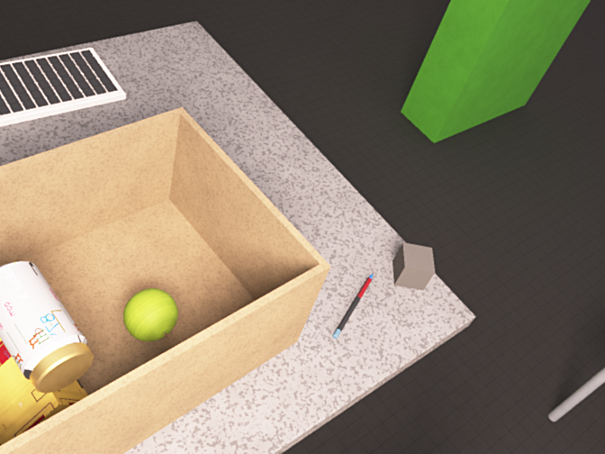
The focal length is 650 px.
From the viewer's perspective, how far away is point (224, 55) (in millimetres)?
1238

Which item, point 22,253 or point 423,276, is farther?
point 423,276

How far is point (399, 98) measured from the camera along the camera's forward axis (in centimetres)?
278.1

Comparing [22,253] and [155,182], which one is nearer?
[22,253]

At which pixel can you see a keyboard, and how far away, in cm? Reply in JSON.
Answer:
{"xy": [4, 95], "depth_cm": 101.1}

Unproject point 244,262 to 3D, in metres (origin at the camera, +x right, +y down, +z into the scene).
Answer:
(-0.078, 0.048, 0.875)

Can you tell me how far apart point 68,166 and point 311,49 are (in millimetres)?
2221

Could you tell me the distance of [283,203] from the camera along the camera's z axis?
3.371ft

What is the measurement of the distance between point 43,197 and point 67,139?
0.24 meters

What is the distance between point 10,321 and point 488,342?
1.69 metres

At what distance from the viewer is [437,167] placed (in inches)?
100.20

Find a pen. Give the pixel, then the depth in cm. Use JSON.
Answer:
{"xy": [352, 307], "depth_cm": 91.9}

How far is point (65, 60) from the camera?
3.599 ft

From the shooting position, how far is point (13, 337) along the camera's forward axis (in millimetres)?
624

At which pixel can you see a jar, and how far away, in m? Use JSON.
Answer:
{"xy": [34, 326], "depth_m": 0.623}

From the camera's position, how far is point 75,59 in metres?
1.10

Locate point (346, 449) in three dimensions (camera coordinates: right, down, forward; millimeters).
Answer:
(114, 581, 1712)

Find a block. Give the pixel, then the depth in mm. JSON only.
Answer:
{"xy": [413, 266], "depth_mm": 944}

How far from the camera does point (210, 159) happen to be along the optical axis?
0.84 m

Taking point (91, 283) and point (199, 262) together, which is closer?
point (91, 283)

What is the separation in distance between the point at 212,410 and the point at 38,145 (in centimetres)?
49.1
